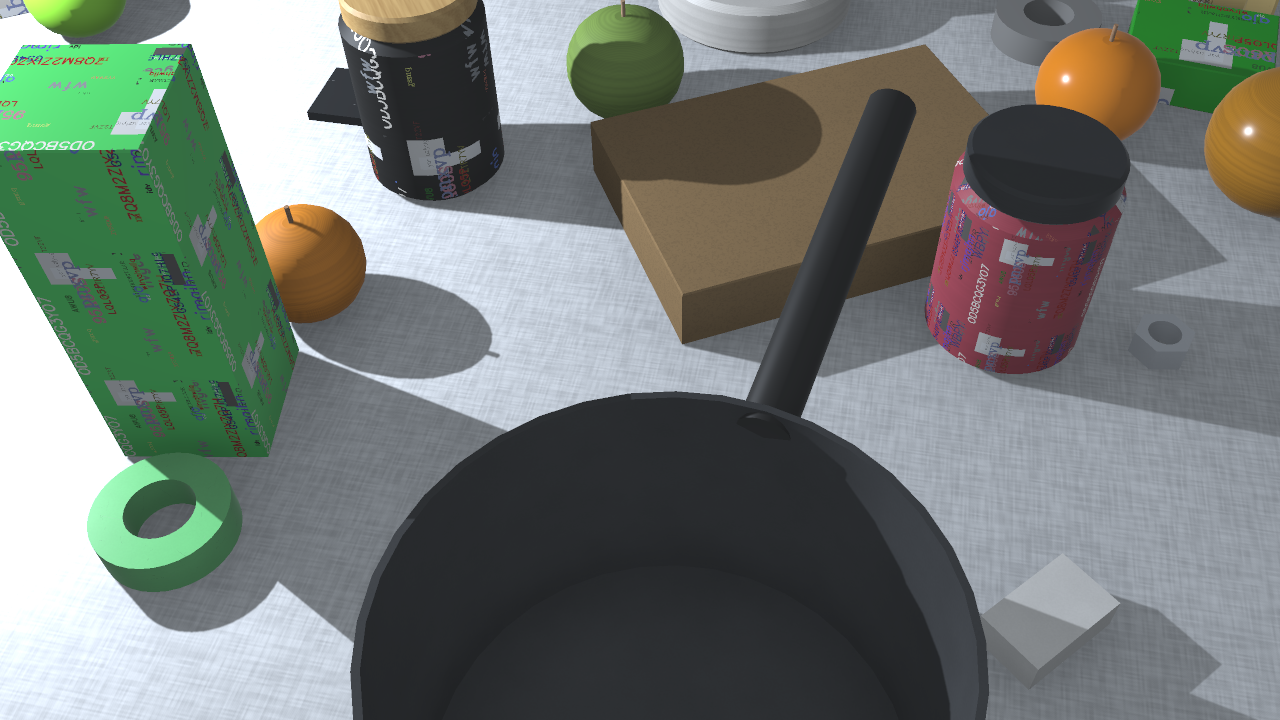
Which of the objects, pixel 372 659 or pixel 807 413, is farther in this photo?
pixel 807 413

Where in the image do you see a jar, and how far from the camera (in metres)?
[1025, 237], 0.529 metres

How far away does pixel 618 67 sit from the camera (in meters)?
0.697

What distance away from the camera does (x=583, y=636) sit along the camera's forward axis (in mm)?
505

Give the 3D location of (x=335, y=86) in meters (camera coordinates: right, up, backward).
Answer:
(-0.194, 0.175, -0.768)

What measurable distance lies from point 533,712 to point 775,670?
0.100 meters

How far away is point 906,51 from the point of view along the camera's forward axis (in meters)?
0.725

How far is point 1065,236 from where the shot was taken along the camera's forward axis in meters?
0.527

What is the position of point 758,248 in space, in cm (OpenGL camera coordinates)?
(6.0, 5.7, -61.3)

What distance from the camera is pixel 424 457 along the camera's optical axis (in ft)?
1.889

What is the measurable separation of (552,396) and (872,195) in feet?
0.638

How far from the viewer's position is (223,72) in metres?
0.792

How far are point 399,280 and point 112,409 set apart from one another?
0.545 feet

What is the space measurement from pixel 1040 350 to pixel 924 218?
94 millimetres

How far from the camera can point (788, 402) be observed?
44.5 centimetres

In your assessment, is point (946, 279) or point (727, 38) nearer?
point (946, 279)

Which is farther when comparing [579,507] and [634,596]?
[634,596]

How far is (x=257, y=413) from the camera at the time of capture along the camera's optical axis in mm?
562
